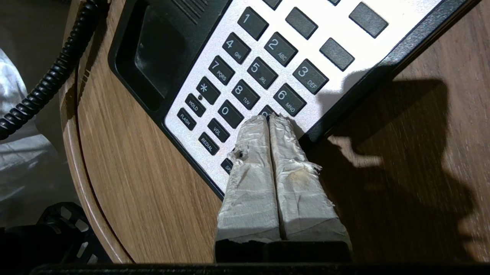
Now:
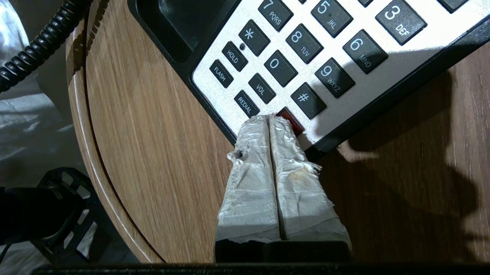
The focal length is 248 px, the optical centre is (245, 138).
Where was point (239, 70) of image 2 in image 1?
[199, 116]
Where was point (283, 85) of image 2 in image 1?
[234, 127]
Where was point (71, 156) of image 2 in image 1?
[68, 191]
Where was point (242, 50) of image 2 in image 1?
[200, 100]
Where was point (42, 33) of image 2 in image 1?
[38, 89]
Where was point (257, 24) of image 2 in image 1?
[209, 80]
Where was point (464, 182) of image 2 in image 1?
[397, 194]
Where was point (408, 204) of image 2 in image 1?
[356, 217]
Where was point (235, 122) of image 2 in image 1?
[201, 157]
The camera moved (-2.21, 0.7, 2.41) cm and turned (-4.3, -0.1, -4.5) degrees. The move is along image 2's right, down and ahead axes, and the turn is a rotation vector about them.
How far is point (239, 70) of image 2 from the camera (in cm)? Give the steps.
In image 1: (199, 116)
Lens distortion: small
Corrected for the turn = (199, 116) rotated by (4.3, 0.1, 4.5) degrees = (202, 94)
Shift in x = 202 - 239 = -37 px
Pixels from centre = 202 - 245 = -43 px
Depth = (focal length · move right - pixels from centre · move ahead) / shift = (248 · (-2.21) - (-43) · 2.41) / (-37) = (-548.08 - (-103.63)) / (-37) = -444.45 / (-37) = 12.0 cm
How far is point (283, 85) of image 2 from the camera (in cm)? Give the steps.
In image 1: (234, 127)
Lens distortion: small
Corrected for the turn = (234, 127) rotated by (4.3, 0.1, 4.5) degrees = (236, 107)
Shift in x = 236 - 283 = -47 px
Pixels from centre = 236 - 245 = -9 px
Depth = (focal length · move right - pixels from centre · move ahead) / shift = (248 · (-2.21) - (-9) · 2.41) / (-47) = (-548.08 - (-21.69)) / (-47) = -526.39 / (-47) = 11.2 cm
